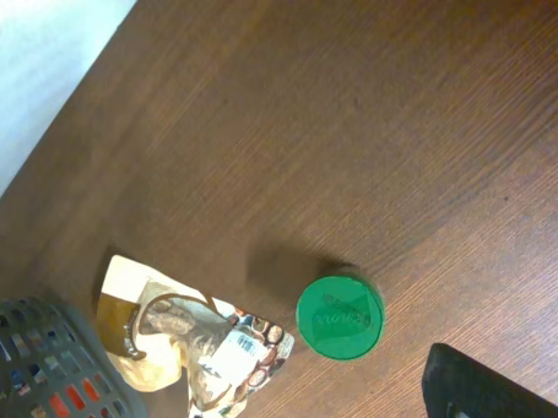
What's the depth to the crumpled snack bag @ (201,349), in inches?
The depth is 15.4 inches.

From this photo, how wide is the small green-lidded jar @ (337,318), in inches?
Roughly 2.6 inches.

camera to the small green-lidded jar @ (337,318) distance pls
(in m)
Close to 0.306 metres.

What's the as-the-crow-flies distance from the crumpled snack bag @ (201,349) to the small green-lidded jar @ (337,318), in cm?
Just about 14.8 centimetres.

